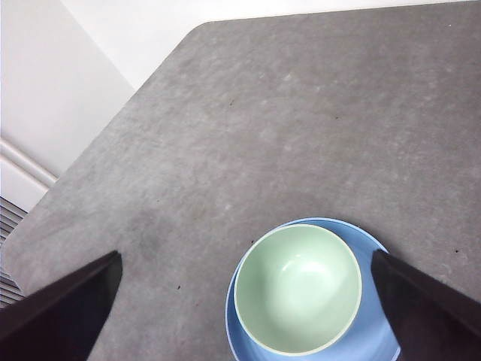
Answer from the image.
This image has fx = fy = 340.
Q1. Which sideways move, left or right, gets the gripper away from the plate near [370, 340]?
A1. Left

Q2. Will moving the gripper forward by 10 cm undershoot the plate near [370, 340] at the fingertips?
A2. Yes

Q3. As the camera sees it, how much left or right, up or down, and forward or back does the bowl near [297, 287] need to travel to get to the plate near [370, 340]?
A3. Right by 6.4 cm; down by 3.5 cm; back by 5.6 cm

